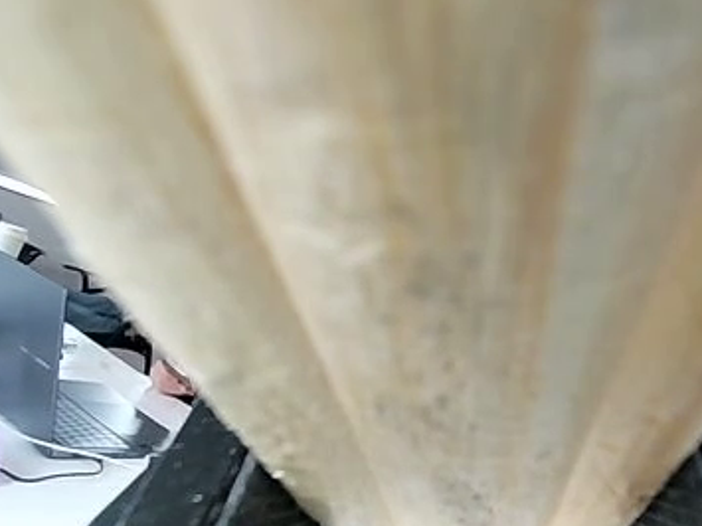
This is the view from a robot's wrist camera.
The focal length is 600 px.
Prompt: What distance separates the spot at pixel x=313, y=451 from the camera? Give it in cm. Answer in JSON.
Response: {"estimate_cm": 6}

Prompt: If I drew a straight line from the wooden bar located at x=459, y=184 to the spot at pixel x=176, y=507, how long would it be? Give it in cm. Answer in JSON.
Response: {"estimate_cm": 4}

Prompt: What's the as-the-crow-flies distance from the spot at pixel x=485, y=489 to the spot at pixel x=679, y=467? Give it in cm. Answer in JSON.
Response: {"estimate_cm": 2}

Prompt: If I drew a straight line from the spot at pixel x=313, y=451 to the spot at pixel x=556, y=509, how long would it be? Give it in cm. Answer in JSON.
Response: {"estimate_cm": 3}

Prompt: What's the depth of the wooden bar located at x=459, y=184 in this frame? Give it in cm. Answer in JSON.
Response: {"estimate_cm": 4}

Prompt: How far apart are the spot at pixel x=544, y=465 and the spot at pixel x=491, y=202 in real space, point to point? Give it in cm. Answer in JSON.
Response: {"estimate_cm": 3}

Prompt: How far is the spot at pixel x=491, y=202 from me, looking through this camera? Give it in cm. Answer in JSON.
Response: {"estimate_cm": 4}

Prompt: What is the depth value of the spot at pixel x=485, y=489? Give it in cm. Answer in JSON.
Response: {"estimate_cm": 6}

